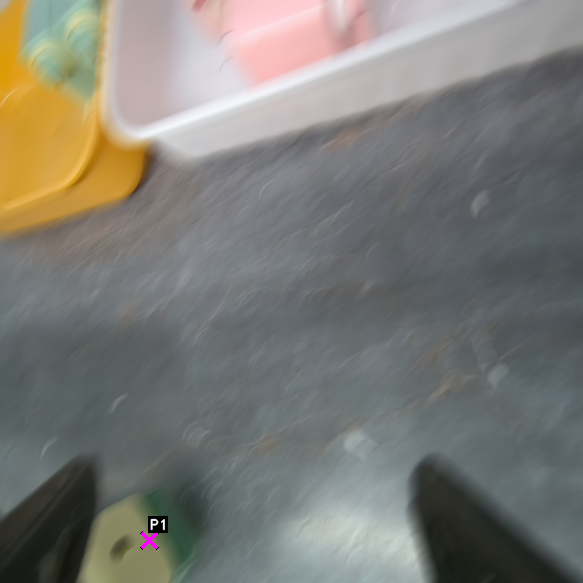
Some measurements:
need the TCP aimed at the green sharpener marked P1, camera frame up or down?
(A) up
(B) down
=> B
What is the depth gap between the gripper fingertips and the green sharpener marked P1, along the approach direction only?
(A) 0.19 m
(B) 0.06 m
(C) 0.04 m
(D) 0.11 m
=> B
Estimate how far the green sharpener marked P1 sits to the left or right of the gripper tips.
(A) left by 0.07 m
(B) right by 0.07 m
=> A
